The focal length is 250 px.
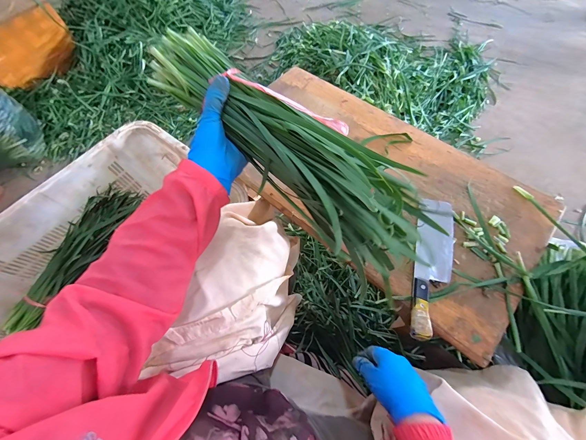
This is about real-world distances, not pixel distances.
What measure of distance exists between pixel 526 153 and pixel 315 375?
1204 millimetres

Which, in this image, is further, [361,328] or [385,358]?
[361,328]

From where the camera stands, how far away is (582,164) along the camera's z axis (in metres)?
1.002

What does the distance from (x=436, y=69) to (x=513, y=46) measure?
60.7 cm

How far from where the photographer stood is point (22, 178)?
3.702 ft

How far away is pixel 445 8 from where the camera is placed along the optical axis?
4.940ft

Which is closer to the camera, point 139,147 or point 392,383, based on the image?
point 392,383

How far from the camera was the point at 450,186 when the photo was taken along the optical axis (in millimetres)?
554

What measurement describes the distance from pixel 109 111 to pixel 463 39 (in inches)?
73.48

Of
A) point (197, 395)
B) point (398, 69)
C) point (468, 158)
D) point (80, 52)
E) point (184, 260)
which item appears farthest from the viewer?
point (80, 52)

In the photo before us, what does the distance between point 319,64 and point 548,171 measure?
1003 mm

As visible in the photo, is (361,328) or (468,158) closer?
(468,158)

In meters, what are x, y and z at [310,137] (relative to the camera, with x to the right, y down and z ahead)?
(0.021, -0.102, 0.313)

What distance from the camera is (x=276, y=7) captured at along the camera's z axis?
5.271 ft

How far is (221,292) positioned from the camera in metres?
0.400

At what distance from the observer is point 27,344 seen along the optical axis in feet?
0.708

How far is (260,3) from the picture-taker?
1634 millimetres

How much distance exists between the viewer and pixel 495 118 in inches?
44.62

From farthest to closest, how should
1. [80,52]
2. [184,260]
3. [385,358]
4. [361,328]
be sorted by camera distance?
[80,52], [361,328], [385,358], [184,260]

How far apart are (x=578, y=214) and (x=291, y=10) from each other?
1.796 metres

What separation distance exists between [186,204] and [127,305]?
129 mm

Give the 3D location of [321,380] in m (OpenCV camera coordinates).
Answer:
(0.060, 0.333, 0.526)

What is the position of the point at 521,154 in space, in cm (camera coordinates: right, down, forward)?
(93.7, -26.8, 103.8)
